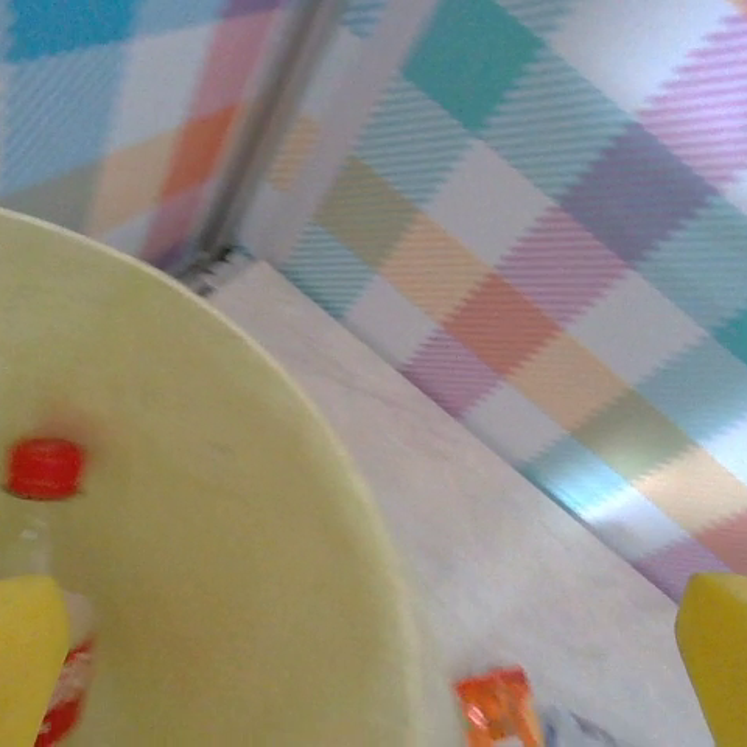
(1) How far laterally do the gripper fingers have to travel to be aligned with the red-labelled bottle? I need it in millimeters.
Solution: 134 left
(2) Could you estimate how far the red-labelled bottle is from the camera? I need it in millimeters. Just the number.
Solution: 253
